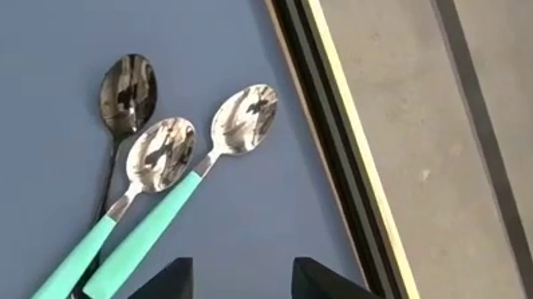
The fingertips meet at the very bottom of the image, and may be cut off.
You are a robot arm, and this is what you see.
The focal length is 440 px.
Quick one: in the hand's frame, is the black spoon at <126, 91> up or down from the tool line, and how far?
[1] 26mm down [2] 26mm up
2
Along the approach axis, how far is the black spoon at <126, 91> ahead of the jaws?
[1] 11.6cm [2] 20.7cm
2
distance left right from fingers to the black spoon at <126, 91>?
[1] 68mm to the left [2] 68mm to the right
1
